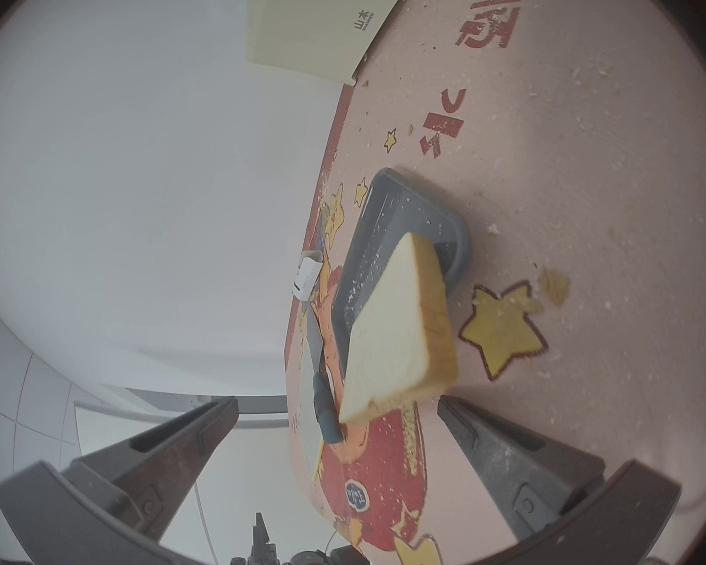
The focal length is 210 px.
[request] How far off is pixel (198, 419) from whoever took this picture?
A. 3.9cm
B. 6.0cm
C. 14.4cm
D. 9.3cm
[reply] B
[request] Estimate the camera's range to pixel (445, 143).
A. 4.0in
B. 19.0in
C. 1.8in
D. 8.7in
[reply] A
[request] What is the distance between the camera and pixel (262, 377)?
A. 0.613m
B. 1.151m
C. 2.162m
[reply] B
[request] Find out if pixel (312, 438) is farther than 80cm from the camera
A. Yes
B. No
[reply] B
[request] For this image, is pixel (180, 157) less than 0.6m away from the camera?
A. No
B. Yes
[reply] B
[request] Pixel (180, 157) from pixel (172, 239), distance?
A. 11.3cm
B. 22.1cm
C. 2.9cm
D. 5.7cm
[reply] B
